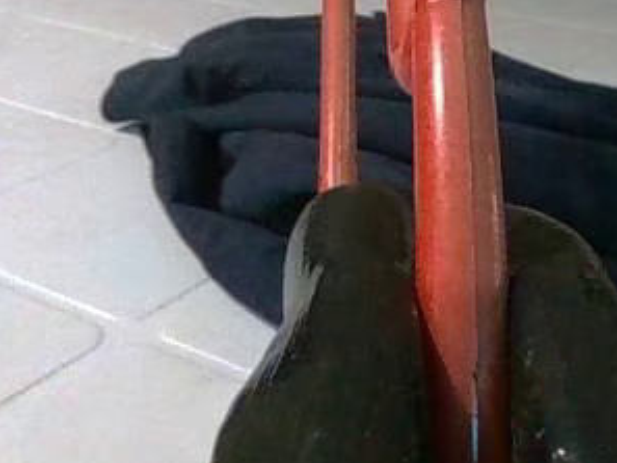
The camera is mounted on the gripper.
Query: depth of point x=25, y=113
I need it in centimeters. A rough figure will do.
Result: 45
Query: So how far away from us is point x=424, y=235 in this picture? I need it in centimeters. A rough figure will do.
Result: 7
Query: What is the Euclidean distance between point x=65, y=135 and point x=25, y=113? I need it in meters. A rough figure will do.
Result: 0.04
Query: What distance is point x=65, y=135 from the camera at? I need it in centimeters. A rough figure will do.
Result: 42
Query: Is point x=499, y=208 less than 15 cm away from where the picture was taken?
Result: Yes.
